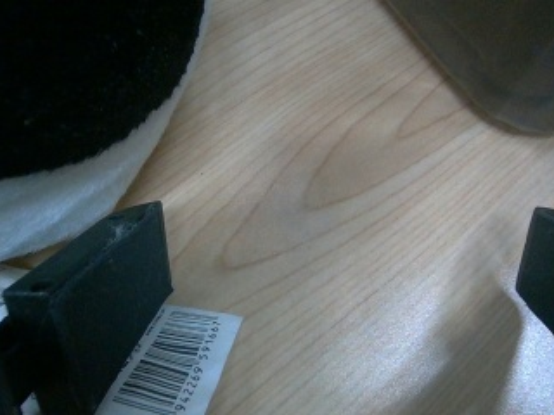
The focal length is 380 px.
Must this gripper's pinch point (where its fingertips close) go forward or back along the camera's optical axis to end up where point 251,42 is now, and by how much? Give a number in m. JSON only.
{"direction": "forward", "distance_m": 0.025}

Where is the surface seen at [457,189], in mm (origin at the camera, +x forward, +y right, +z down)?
(108, 54, -5)

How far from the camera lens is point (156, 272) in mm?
81

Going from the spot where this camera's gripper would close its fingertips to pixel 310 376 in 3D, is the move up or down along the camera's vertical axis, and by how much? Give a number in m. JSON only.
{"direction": "down", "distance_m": 0.032}

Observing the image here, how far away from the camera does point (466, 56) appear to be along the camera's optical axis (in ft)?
0.42

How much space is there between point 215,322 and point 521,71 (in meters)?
0.12

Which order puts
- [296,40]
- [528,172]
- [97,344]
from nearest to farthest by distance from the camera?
[97,344] → [528,172] → [296,40]

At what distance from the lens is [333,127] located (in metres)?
0.12

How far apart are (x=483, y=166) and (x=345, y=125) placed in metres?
0.04

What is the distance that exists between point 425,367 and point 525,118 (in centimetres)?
8.8

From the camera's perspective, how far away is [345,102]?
0.407ft

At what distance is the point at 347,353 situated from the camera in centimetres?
9.0

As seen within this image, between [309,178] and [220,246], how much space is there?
32mm

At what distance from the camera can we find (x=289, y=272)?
99 millimetres

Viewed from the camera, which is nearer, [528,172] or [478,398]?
[478,398]

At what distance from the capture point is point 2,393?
0.171ft

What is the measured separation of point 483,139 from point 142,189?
10.7 cm

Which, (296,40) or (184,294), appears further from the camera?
(296,40)

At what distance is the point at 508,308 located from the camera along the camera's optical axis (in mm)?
93

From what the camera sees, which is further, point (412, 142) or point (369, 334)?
point (412, 142)

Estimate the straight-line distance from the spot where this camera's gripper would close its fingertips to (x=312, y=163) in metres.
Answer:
0.02

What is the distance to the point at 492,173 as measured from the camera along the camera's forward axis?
0.11m

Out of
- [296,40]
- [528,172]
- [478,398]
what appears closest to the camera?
[478,398]

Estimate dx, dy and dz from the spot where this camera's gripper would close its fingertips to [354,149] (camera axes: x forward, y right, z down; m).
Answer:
(0.003, 0.005, -0.026)

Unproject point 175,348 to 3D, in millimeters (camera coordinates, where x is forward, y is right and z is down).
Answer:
(92, -24, 34)

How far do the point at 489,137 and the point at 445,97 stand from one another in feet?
0.07

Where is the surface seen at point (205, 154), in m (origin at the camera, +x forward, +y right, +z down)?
(0.116, -0.021, -0.016)
